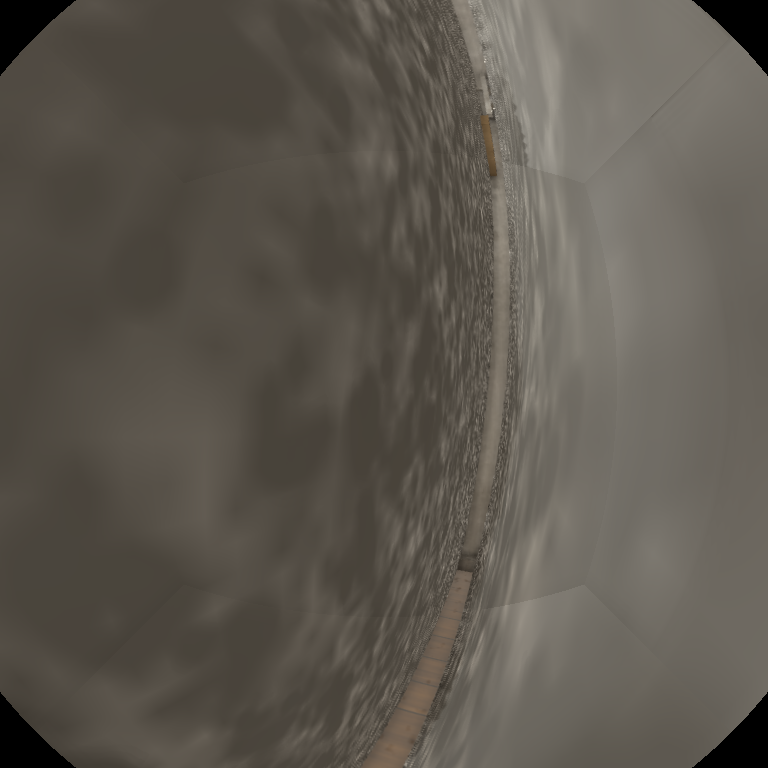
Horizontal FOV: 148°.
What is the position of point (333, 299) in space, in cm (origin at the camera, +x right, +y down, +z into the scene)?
(-2.3, -3.8, 12.9)

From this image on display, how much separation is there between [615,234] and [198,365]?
0.353 feet

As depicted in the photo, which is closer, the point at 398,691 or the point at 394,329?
the point at 394,329

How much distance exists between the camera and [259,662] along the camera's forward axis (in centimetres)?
8.5

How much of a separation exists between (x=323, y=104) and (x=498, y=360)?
5.339 feet

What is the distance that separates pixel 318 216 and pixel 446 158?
35.3 cm

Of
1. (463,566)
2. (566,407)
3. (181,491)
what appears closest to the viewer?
(181,491)

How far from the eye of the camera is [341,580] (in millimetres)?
157

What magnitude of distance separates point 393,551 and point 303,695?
0.159m

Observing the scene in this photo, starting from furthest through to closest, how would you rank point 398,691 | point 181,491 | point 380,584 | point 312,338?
point 398,691 > point 380,584 > point 312,338 > point 181,491

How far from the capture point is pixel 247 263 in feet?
0.266

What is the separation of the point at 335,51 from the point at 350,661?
1.432ft

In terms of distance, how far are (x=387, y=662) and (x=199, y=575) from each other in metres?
0.427

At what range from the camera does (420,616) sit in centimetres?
49.7

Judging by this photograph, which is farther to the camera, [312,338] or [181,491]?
[312,338]

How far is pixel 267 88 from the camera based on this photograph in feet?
0.210

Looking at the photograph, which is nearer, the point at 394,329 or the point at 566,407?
the point at 566,407

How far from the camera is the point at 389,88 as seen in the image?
5.86 inches

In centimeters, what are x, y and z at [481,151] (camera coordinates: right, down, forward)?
(44.1, -105.3, 100.4)

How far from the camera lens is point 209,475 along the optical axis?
7.5cm

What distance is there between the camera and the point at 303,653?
0.385 feet

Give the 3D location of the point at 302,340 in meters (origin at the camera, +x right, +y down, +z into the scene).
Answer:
(-0.032, -0.017, 0.112)

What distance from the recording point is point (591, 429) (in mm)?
63
